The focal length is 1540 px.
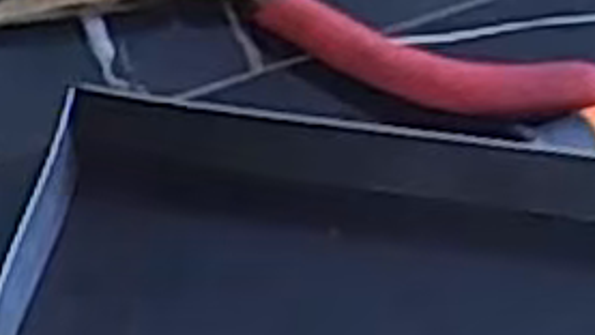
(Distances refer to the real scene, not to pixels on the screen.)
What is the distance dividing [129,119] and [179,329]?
0.05 meters

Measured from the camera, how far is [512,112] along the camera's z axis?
34.9 cm

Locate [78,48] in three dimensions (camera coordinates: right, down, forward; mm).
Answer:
(-52, -28, 362)

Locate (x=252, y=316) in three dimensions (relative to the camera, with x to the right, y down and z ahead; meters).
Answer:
(-0.010, 0.032, 0.329)

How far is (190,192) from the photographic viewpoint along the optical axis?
0.35m

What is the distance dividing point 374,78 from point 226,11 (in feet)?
0.13

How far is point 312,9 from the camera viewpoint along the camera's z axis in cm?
35.6

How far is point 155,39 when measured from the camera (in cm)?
36.4

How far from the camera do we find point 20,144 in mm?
346

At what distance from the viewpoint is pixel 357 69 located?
0.35 m

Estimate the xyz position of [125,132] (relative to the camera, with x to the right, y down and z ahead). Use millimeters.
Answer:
(-37, -8, 333)

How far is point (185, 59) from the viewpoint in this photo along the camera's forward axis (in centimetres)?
36.5

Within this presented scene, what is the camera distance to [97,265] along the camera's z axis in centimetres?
33.8

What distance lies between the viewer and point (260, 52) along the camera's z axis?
0.36 meters
